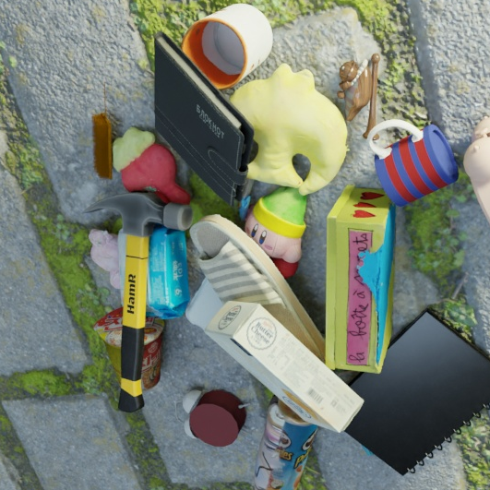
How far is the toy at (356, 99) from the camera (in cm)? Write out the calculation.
Endpoints: (372, 54), (366, 137)
Physical span ≈ 10.1 cm
Apparent span = sqrt((372 - 366)^2 + (137 - 54)^2) = 83 px
Focal length ≈ 850 px
Depth = focal length * physical span / apparent span = 850 * 10.1 / 83 = 103.4 cm
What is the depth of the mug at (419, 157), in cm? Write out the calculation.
Endpoints: (388, 120), (424, 196)
Physical span ≈ 10.2 cm
Apparent span = sqrt((424 - 388)^2 + (196 - 120)^2) = 84 px
Depth = focal length * physical span / apparent span = 850 * 10.2 / 84 = 103.2 cm
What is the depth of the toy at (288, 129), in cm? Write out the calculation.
Endpoints: (288, 65), (289, 187)
Physical span ≈ 15.4 cm
Apparent span = sqrt((289 - 288)^2 + (187 - 65)^2) = 122 px
Depth = focal length * physical span / apparent span = 850 * 15.4 / 122 = 107.3 cm
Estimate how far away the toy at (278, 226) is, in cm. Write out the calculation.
Endpoints: (284, 186), (284, 277)
Physical span ≈ 12.3 cm
Apparent span = 277 - 186 = 91 px
Depth = focal length * physical span / apparent span = 850 * 12.3 / 91 = 114.9 cm
